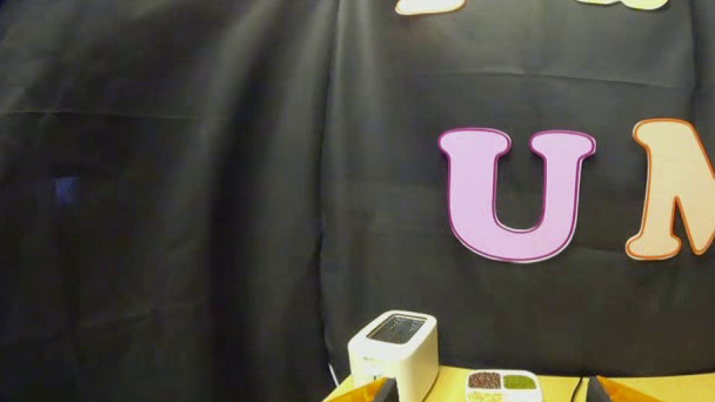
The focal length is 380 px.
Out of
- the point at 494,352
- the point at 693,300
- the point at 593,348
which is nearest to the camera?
the point at 693,300

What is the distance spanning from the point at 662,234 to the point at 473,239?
38.7 cm

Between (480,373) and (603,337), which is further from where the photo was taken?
(480,373)

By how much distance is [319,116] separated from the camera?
0.896 meters

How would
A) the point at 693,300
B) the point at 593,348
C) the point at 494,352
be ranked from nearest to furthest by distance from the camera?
the point at 693,300 → the point at 593,348 → the point at 494,352

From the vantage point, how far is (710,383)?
432mm

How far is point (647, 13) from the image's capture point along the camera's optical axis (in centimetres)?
50.9

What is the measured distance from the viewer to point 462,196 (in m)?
0.745

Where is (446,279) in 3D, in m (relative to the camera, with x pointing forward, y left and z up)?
(0.771, -0.184, -0.190)

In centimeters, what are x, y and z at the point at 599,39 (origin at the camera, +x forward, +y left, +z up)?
(57.3, -44.6, 38.6)

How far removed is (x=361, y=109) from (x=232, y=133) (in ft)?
1.000

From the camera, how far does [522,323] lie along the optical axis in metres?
0.692

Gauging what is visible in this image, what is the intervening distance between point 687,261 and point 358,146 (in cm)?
76.9

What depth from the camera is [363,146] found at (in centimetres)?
85.5

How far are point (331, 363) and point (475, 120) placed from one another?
761 millimetres

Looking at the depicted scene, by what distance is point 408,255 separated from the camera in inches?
31.80

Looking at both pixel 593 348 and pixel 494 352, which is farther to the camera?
pixel 494 352

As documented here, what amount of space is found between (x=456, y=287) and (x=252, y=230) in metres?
0.459

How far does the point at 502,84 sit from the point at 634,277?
52.7 cm

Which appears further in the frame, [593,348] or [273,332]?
[273,332]

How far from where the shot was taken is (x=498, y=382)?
64.8 centimetres

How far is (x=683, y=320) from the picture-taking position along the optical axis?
0.508 meters

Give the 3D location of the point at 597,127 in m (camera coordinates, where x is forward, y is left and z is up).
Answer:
(0.590, -0.441, 0.168)
